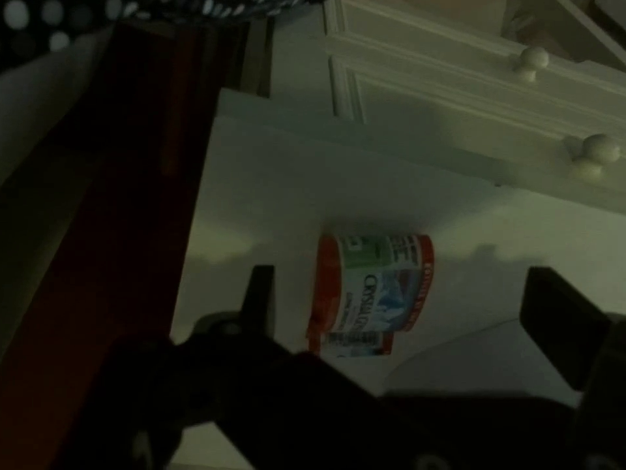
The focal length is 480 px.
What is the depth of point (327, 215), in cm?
18.0
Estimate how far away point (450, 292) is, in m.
0.214
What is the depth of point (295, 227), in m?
0.184
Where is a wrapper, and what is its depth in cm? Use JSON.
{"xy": [373, 284], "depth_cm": 17.8}
